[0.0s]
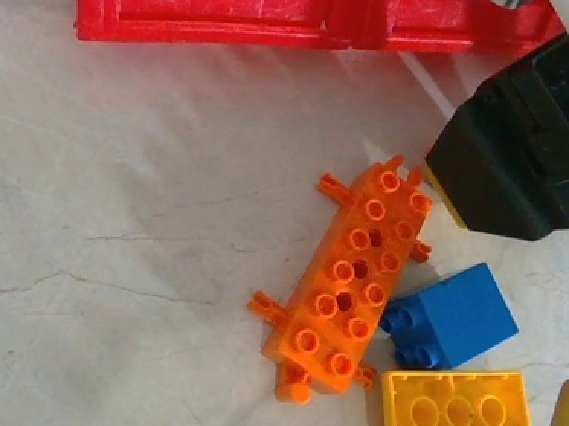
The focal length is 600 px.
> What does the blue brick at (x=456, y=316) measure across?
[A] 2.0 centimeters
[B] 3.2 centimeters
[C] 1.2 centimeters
B
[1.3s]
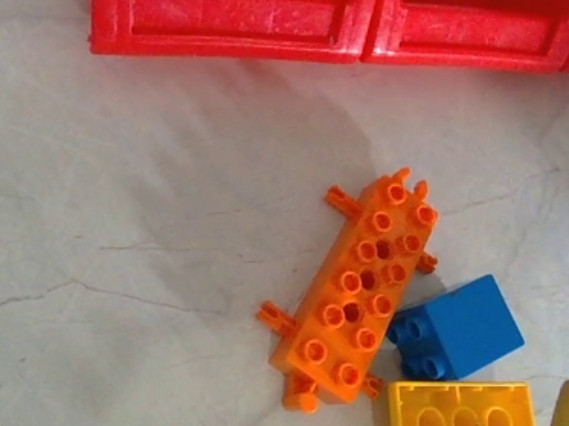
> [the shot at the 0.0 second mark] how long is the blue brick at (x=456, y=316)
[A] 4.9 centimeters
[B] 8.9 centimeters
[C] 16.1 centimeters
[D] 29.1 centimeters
A
